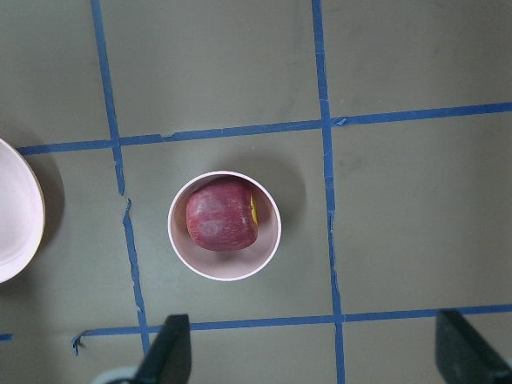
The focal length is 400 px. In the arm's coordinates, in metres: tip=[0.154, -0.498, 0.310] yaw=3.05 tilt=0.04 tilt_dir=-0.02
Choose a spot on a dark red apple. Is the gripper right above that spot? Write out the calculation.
Dark red apple: pixel (221, 218)
Going straight down, the gripper lands at: (304, 197)
Offset right in the picture ≈ -0.083 m
Offset up in the picture ≈ -0.009 m
Picture right, in the arm's axes = (cos(yaw), sin(yaw)) = (cos(3.05), sin(3.05)) = (-0.996, 0.091)
Picture up, in the arm's axes = (-sin(yaw), cos(yaw)) = (-0.091, -0.996)
Move = offset right * picture right + offset up * picture up = -0.083 * (-0.996, 0.091) + (-0.009) * (-0.091, -0.996) = (0.083, 0.001) m
Target = tip + move = (0.154, -0.498) + (0.083, 0.001) = (0.237, -0.497) m
Distance to move = sqrt(0.083^2 + 0.001^2) = 0.083 m
Lined up (within 0.02 m)? 0.083 >= 0.02, so no
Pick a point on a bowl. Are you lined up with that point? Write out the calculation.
Bowl: pixel (232, 266)
Going straight down, the gripper lands at: (304, 197)
Offset right in the picture ≈ -0.081 m
Offset up in the picture ≈ -0.073 m
Picture right, in the arm's axes = (cos(yaw), sin(yaw)) = (cos(3.05), sin(3.05)) = (-0.996, 0.091)
Picture up, in the arm's axes = (-sin(yaw), cos(yaw)) = (-0.091, -0.996)
Move = offset right * picture right + offset up * picture up = -0.081 * (-0.996, 0.091) + (-0.073) * (-0.091, -0.996) = (0.087, 0.065) m
Target = tip + move = (0.154, -0.498) + (0.087, 0.065) = (0.241, -0.433) m
Distance to move = sqrt(0.087^2 + 0.065^2) = 0.109 m
Lined up (within 0.02 m)? 0.109 >= 0.02, so no
